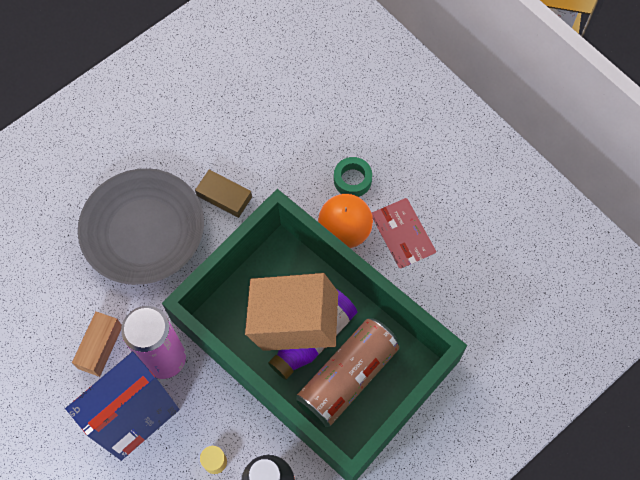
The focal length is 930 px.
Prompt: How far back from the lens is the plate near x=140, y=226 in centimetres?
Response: 120.9

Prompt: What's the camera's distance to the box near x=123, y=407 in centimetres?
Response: 96.4

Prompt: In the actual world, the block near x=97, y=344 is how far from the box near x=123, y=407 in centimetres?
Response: 17.5

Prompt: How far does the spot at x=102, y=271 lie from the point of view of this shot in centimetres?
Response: 116.6

